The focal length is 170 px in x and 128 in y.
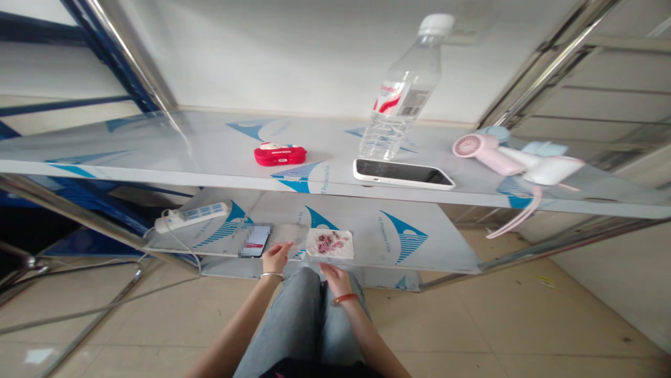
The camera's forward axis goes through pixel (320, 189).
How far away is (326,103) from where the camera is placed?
591mm

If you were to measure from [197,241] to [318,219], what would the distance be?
1.488 feet

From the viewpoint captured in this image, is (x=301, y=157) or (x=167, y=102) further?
(x=167, y=102)

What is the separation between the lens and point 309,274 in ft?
1.753

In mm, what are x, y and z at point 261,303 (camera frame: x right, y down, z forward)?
(-115, 296, 328)

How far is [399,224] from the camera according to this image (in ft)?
2.335

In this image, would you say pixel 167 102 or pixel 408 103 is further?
pixel 167 102

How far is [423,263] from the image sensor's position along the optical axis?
1.837 feet

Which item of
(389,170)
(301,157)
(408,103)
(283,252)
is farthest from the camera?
(283,252)

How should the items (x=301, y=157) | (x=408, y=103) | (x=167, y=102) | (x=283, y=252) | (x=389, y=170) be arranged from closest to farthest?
(x=408, y=103) → (x=301, y=157) → (x=389, y=170) → (x=283, y=252) → (x=167, y=102)

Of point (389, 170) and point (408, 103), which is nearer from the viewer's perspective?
point (408, 103)

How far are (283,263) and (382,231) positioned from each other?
43.9cm

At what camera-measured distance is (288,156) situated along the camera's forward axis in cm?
27.7

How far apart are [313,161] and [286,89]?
0.505 metres

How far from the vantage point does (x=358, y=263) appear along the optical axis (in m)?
0.570

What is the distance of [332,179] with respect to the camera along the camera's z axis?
0.844 ft

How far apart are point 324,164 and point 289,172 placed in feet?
0.224

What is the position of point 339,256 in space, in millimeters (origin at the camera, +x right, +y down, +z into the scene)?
(67, 308, 581)

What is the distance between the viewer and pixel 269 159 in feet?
0.892

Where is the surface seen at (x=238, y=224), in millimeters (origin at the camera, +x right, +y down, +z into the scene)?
(-329, 181, 672)

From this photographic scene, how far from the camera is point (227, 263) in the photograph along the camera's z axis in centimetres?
84.1

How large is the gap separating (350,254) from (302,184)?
476 millimetres

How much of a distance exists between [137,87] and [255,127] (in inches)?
18.92
